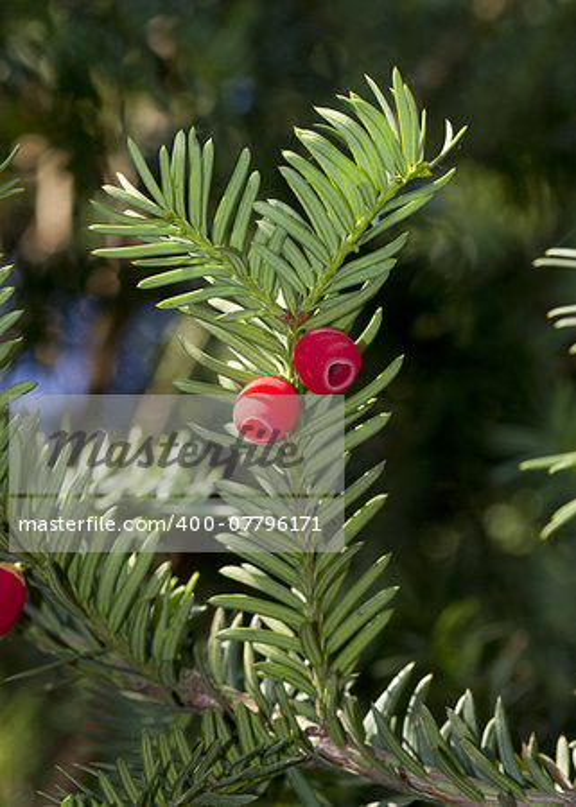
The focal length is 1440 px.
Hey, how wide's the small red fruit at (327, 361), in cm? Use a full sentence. For the small red fruit at (327, 361), the width is 1.0 cm.
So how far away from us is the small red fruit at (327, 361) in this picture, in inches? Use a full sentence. The small red fruit at (327, 361) has a depth from the camera of 8.6 in.
